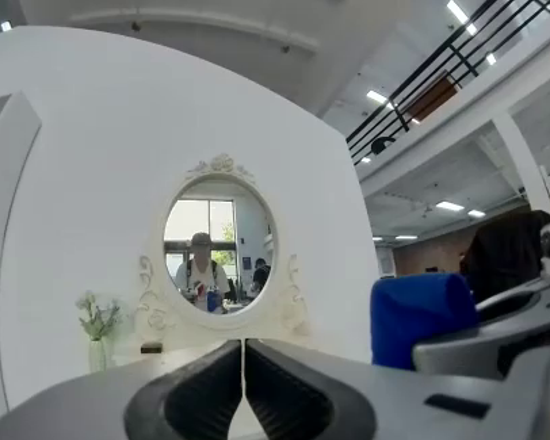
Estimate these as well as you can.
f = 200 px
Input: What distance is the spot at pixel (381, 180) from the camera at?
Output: ~3.30 m.
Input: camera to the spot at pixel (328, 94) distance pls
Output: ~4.58 m.
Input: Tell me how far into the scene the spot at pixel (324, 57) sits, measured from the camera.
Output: ~4.14 m.
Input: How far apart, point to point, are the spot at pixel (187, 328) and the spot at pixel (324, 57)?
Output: ~5.67 m.
